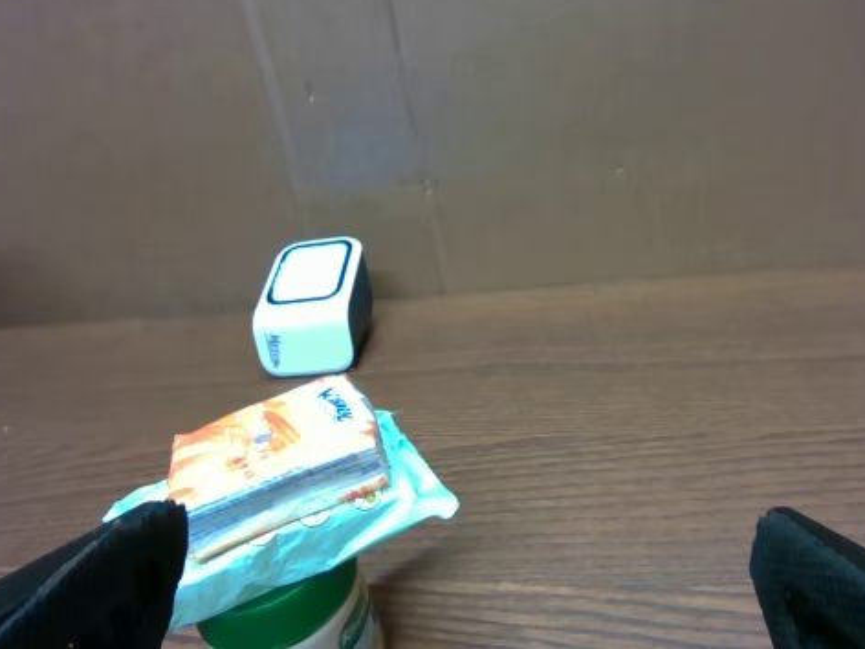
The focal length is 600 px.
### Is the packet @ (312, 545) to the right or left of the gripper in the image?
Left

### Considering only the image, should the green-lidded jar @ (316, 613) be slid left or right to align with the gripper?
Right

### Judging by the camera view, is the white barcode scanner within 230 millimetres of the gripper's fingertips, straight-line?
No

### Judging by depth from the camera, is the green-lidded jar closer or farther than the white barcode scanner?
Closer

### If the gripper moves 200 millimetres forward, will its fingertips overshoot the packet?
Yes

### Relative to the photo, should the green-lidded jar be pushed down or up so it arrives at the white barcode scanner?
Up

